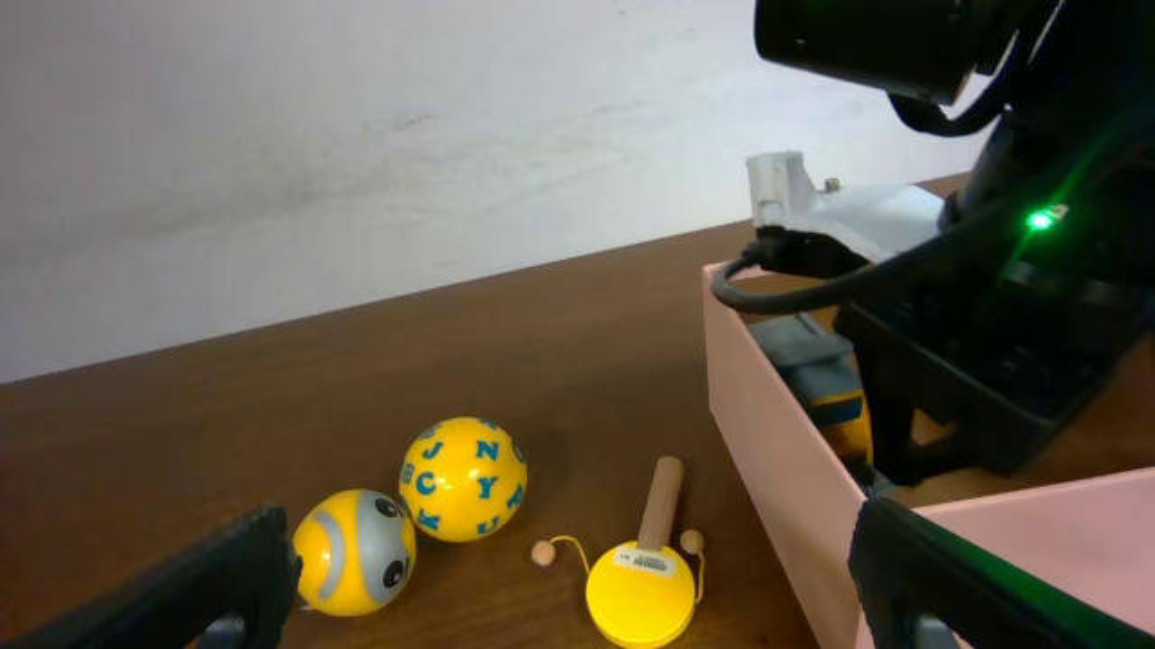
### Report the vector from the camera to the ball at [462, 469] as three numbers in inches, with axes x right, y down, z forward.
[-2.2, 2.7, 11.1]

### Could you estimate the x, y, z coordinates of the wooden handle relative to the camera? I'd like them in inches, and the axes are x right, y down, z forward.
[1.9, 3.2, 12.3]

